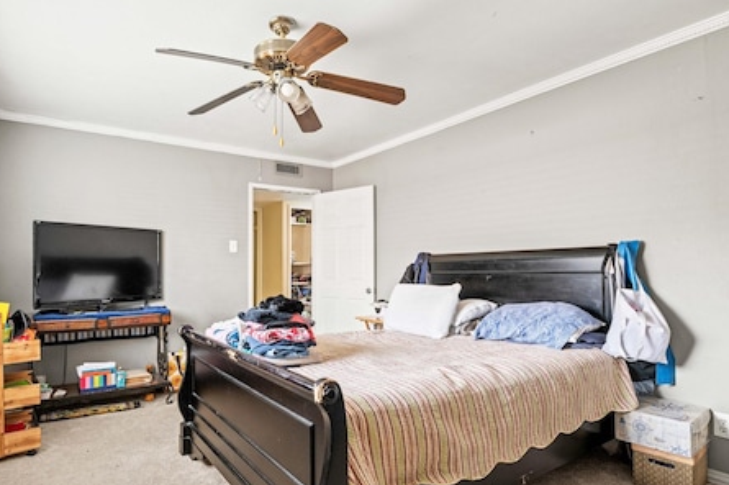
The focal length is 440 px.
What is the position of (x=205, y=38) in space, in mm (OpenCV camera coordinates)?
(-928, -1170, 2499)

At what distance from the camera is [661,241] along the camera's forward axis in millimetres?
2835

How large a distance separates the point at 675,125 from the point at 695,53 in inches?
15.5

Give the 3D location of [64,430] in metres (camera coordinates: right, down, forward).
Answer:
(-2.22, 1.39, 2.91)

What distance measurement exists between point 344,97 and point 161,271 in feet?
7.89

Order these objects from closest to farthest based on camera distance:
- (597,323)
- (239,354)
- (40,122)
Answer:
(239,354)
(597,323)
(40,122)

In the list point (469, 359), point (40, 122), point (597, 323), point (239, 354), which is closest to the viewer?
point (239, 354)

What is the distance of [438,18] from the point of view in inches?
97.7

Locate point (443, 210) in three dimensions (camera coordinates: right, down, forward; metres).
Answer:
(0.70, -0.28, 4.15)

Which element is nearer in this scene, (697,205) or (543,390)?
(543,390)

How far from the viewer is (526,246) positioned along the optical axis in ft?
11.4

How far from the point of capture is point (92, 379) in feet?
10.9

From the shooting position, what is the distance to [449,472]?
1647 mm

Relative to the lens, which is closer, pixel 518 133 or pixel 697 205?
pixel 697 205

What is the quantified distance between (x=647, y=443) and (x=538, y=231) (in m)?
1.52

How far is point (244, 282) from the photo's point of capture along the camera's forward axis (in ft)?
15.3

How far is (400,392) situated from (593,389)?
1.33m

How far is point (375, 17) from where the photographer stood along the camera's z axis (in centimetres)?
241

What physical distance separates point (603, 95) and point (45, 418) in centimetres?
468

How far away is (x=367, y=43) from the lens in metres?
2.66

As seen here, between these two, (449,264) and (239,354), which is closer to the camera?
(239,354)

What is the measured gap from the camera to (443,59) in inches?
117

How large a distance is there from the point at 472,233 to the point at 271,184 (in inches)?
92.4
